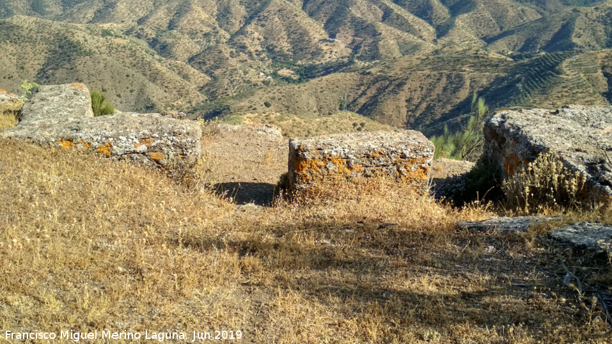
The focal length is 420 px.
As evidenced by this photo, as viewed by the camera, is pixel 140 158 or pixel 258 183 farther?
pixel 258 183

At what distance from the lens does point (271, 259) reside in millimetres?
4011

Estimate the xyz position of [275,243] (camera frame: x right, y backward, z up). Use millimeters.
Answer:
(-325, -4381, -751)

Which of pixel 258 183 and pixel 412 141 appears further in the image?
pixel 258 183

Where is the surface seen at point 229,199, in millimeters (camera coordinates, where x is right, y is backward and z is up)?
(-1132, -6158, -413)

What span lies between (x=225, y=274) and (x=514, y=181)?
14.5 ft

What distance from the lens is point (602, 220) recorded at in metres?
4.57

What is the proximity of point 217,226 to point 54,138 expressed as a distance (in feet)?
9.54

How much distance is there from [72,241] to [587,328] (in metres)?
4.30

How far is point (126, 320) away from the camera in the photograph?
299cm

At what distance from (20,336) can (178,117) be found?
12309mm

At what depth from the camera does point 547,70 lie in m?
59.4

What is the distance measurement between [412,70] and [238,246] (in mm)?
76262

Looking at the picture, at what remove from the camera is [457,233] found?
4.57m

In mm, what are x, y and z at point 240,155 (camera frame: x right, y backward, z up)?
(-1569, -9854, 403)

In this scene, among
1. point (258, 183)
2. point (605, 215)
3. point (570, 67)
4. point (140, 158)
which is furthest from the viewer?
point (570, 67)

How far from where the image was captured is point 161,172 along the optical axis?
602cm

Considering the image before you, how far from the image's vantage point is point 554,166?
5.54 metres

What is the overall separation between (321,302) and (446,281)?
1.15 m

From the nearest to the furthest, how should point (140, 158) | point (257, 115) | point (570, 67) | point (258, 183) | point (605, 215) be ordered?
point (605, 215) → point (140, 158) → point (258, 183) → point (257, 115) → point (570, 67)

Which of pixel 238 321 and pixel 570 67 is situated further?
pixel 570 67

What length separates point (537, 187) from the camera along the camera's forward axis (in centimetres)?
572

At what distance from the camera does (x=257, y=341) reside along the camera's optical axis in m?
2.93
